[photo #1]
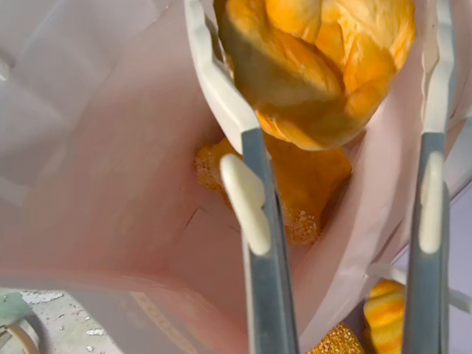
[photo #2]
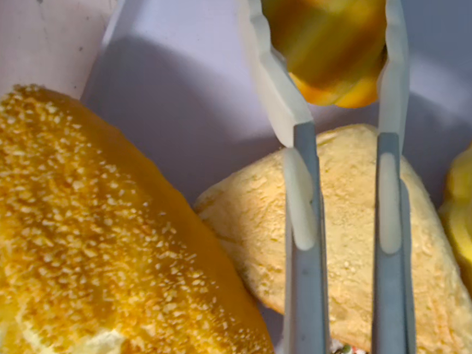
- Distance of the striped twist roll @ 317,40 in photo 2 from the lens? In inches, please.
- roughly 5.4 inches
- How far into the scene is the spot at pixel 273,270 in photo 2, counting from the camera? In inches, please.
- roughly 6.8 inches
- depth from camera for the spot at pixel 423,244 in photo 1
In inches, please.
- roughly 2.9 inches
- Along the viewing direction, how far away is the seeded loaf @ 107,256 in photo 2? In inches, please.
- roughly 6.1 inches
